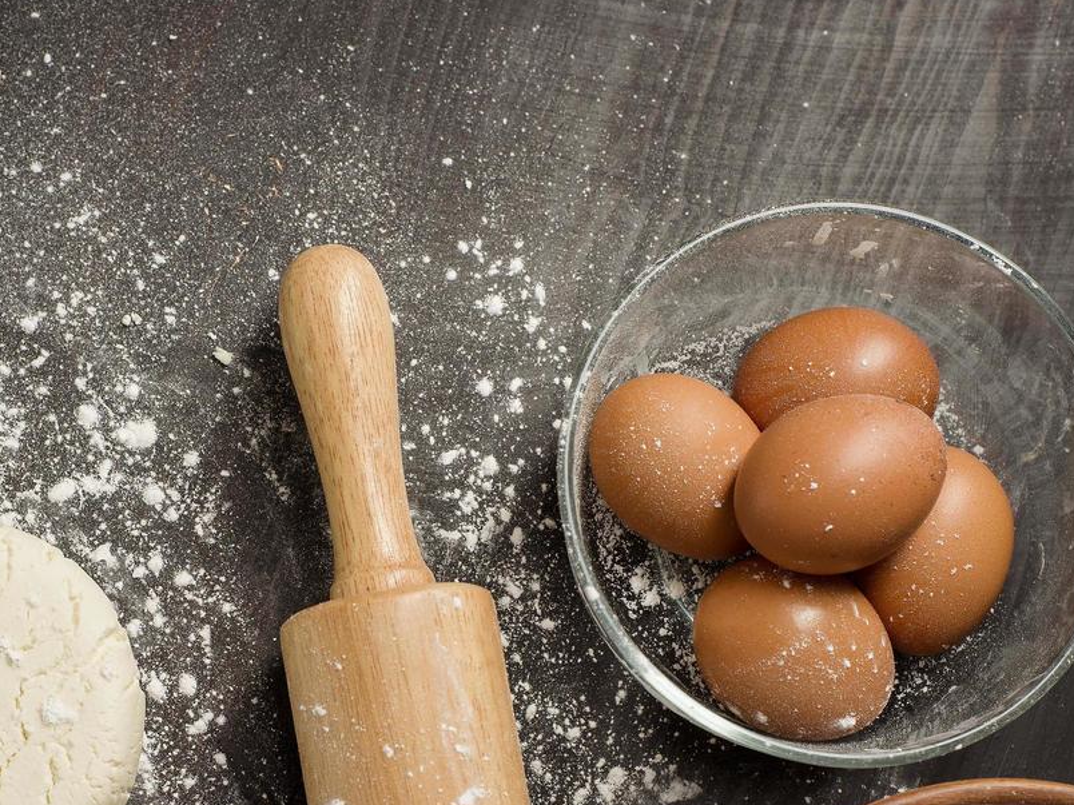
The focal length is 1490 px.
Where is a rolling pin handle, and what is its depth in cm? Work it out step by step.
Location: (350, 413)
Edges: (322, 244), (382, 590)
Span in pixels = √((382 − 322)² + (590 − 244)²) = 351 px
Real span ≈ 9.5 cm
Depth = focal length × real span ÷ span in pixels = 1490 × 9.5 ÷ 351 = 40.3 cm
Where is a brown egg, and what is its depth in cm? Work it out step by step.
Location: (839, 482)
Edges: (742, 529), (939, 434)
Span in pixels = √((939 − 742)² + (529 − 434)²) = 219 px
Real span ≈ 5.4 cm
Depth = focal length × real span ÷ span in pixels = 1490 × 5.4 ÷ 219 = 36.7 cm
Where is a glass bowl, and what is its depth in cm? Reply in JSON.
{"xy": [979, 411], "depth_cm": 43.2}
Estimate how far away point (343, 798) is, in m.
0.394
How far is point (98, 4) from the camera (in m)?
0.449
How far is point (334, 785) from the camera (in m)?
0.396
